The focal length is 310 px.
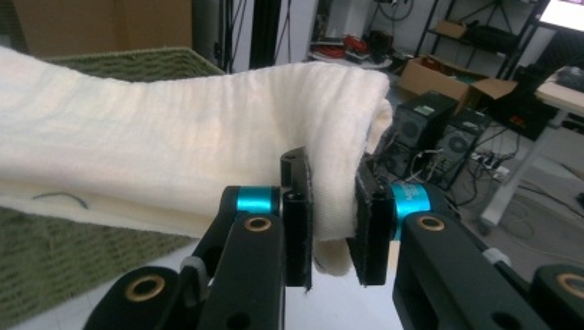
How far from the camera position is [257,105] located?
0.460 ft

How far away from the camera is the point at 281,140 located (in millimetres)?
127

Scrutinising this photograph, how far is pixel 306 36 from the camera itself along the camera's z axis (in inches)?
89.71

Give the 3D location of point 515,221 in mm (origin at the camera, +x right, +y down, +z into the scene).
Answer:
(1075, 271, 1494)

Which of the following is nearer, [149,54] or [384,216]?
[384,216]

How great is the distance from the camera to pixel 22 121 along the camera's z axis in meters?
0.14

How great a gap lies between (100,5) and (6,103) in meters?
1.53

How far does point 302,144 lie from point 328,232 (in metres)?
0.04

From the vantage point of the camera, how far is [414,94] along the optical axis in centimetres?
252.1

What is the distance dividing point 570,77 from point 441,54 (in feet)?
6.44

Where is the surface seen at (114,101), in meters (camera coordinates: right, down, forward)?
(-0.090, -0.032, 0.157)

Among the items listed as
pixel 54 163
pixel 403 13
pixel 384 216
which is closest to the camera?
pixel 384 216

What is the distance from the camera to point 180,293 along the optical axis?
0.05 meters

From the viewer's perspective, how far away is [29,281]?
0.24 meters

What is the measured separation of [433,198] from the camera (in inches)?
3.20

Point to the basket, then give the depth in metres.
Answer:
(51,257), 0.238 metres

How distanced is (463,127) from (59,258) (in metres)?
1.59

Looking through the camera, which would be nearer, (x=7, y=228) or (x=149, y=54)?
(x=7, y=228)
